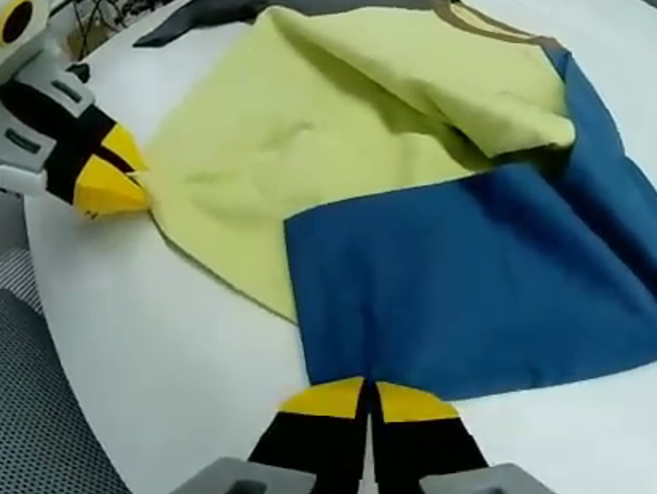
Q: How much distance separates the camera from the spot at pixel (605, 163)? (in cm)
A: It's 12.3 centimetres away.
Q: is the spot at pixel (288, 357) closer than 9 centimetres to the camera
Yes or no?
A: no
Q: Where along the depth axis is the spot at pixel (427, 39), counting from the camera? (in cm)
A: Its depth is about 23.8 centimetres.
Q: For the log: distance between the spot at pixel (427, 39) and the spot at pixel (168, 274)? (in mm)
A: Approximately 262 millimetres.
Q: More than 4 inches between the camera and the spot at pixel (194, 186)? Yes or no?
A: yes
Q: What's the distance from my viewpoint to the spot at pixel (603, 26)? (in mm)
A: 268 millimetres or so.
